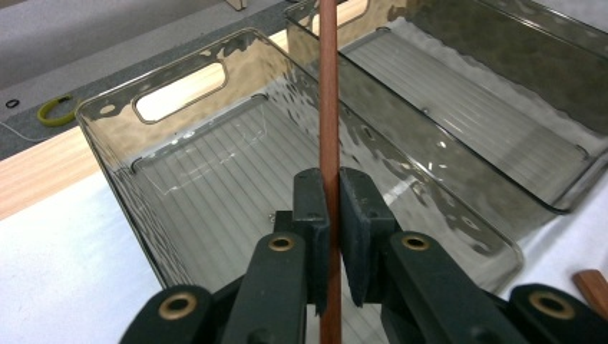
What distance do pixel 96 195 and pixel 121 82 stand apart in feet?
4.177

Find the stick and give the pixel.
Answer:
(329, 86)

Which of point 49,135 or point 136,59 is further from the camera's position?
point 136,59

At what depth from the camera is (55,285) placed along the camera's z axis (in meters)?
0.225

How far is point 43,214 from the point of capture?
257 millimetres

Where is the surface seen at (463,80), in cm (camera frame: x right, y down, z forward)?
(17.2, -9.8, 33.3)

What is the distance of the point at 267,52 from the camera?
27.1 cm

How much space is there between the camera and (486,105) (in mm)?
313

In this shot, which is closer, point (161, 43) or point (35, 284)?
point (35, 284)

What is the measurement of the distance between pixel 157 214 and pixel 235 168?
75 millimetres

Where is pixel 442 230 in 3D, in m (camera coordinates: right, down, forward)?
(0.090, 0.038, 0.202)

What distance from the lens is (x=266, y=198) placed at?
0.857 ft

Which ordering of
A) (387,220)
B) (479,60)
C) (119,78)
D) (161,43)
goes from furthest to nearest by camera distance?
(161,43)
(119,78)
(479,60)
(387,220)

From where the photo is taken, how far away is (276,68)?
0.900 ft

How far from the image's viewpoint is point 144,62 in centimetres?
139.4

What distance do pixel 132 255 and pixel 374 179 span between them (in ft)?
0.635

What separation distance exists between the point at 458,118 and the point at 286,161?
174 mm

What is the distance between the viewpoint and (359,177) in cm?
9.2
